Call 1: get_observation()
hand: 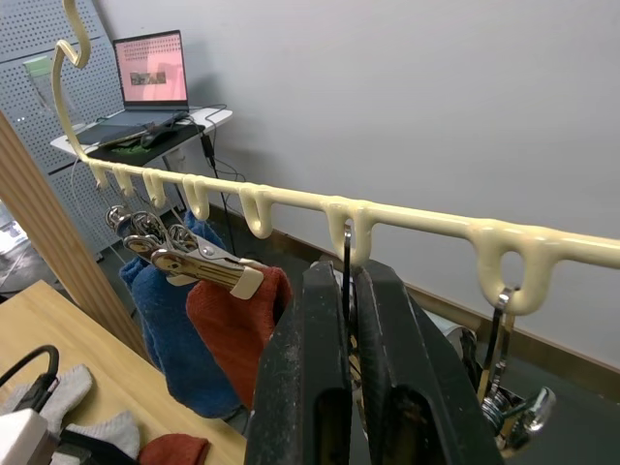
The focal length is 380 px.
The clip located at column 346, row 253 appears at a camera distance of 92 mm.
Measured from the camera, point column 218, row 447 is 316 mm away.
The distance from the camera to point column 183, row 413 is 344 mm.
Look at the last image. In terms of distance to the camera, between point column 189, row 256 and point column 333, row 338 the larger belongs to point column 189, row 256.
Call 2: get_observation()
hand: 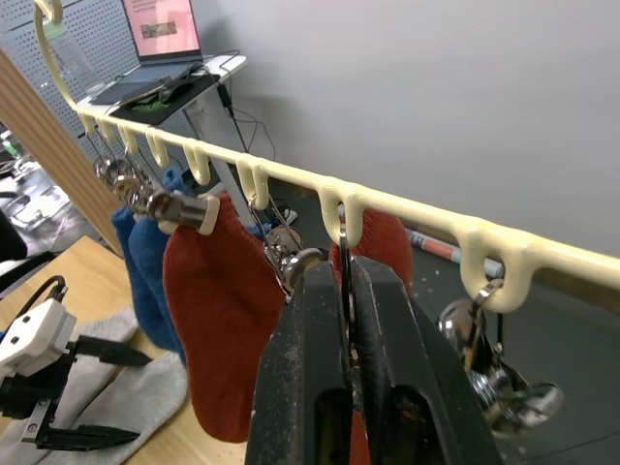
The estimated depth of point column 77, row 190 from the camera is 472 mm.
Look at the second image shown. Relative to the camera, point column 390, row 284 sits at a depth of 80 mm.
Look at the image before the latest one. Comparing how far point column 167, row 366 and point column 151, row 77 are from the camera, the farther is point column 151, row 77.
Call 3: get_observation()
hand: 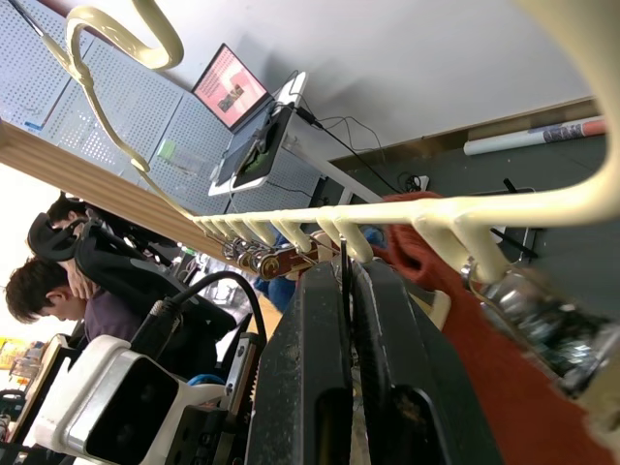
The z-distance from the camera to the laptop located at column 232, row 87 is 1399 mm.
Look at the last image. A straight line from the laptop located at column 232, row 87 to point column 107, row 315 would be 911 mm long.
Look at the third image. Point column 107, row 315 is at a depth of 1234 mm.
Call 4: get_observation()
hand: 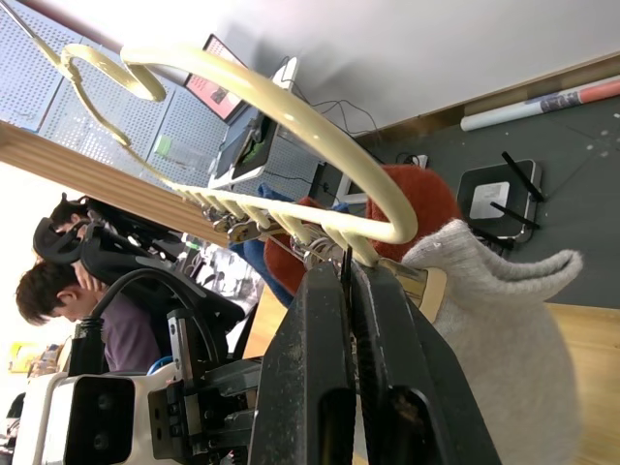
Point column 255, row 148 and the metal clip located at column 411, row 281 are 1122 mm apart.
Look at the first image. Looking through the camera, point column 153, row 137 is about 1056 mm away.
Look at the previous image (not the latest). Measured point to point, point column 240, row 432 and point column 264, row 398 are 149 mm apart.
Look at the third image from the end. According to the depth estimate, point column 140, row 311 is 290 mm from the camera.
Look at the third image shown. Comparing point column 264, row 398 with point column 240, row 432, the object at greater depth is point column 240, row 432.
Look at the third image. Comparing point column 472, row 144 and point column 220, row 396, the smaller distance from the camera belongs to point column 220, row 396.
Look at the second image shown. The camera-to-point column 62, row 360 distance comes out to 322 mm.
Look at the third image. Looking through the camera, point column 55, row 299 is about 1294 mm away.
